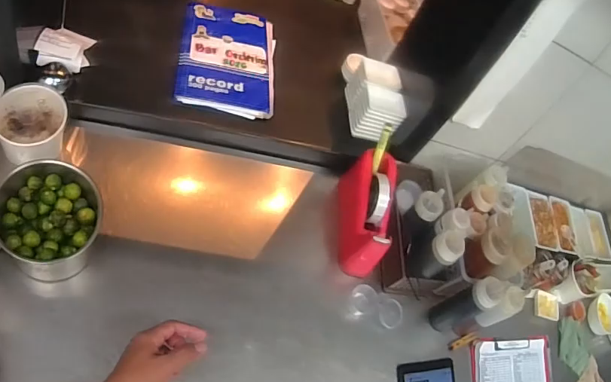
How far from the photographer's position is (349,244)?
795mm

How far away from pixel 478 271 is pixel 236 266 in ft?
1.403

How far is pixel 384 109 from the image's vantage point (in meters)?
0.837

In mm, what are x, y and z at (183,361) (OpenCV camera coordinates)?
(-133, 201, 505)

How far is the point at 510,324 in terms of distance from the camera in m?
0.879

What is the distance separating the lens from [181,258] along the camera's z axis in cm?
70.7

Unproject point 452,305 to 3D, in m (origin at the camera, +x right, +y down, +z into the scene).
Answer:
(0.292, 0.218, 0.852)

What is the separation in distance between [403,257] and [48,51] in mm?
714

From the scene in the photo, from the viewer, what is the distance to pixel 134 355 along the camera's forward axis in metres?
0.476

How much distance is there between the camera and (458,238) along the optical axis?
0.721 metres

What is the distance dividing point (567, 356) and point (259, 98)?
0.901 meters

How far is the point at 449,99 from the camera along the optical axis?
31.16 inches

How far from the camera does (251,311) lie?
0.695m

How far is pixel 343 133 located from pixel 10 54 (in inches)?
24.35

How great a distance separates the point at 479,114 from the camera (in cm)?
79.8

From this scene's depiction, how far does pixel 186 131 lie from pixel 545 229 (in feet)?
2.642

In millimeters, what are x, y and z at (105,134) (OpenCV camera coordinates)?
(-347, -98, 756)

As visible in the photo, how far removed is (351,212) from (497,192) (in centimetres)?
29.6
